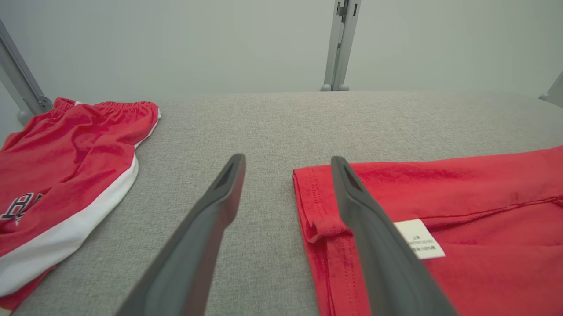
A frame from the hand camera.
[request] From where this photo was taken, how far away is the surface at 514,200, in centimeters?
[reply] 19 centimeters.
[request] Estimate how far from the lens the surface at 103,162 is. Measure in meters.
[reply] 0.22 meters or so.
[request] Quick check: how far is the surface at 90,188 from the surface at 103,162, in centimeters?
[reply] roughly 4 centimeters
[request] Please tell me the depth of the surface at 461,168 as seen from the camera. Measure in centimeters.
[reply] It's roughly 22 centimeters from the lens.
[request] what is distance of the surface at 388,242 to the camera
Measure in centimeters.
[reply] Maybe 6 centimeters.
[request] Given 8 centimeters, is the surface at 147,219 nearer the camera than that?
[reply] No
